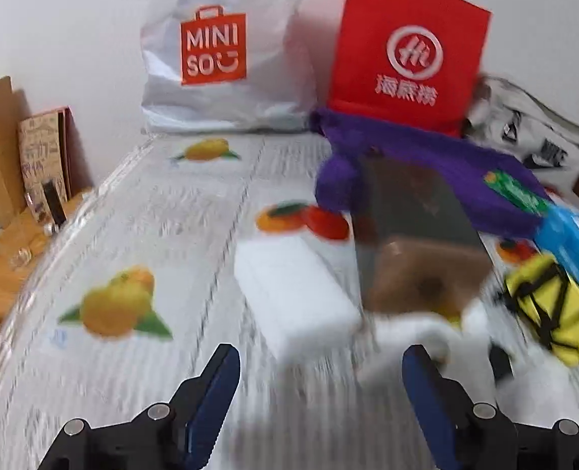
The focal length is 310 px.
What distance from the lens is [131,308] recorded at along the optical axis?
186 mm

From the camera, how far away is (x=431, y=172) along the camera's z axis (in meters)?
0.248

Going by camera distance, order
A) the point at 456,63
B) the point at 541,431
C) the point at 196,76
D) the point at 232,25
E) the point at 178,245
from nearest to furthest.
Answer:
the point at 541,431 < the point at 178,245 < the point at 232,25 < the point at 196,76 < the point at 456,63

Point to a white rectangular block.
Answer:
(296,299)

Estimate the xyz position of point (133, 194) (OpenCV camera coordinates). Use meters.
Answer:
(-0.162, -0.046, 0.293)

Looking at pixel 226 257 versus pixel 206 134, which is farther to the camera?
pixel 206 134

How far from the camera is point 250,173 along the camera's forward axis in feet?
1.099

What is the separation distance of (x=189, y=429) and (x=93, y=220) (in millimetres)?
259

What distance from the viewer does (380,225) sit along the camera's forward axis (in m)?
0.187

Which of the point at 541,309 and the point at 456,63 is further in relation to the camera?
the point at 456,63

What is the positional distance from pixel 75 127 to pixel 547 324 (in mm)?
853

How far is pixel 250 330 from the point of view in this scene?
0.184 m

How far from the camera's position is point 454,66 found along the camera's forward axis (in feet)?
1.246

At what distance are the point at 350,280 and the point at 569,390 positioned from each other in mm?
209

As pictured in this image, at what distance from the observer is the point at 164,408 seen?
0.071 metres

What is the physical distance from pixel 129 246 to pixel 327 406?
0.634ft

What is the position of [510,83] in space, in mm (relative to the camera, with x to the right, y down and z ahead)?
(372, -284, 394)

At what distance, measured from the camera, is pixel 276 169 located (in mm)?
346
